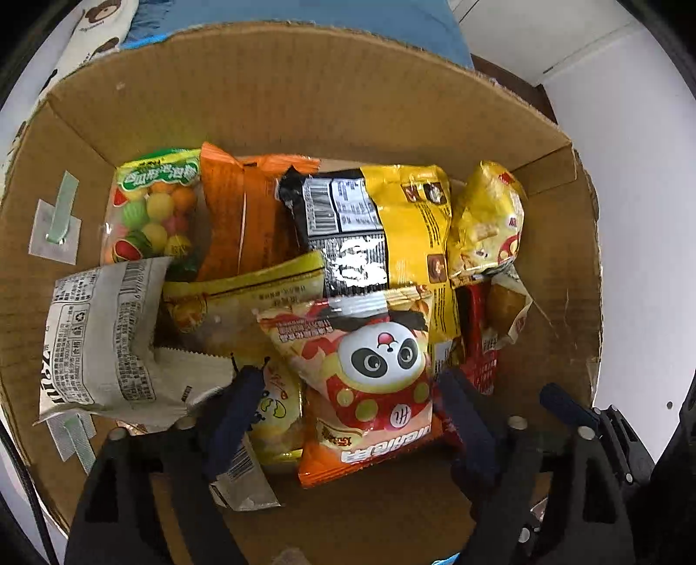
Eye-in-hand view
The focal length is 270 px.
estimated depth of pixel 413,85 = 4.0 inches
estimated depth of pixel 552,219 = 6.1 inches
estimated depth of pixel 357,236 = 5.5 inches
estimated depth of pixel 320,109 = 4.7 inches
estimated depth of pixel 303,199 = 5.4 inches
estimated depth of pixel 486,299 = 6.6 inches
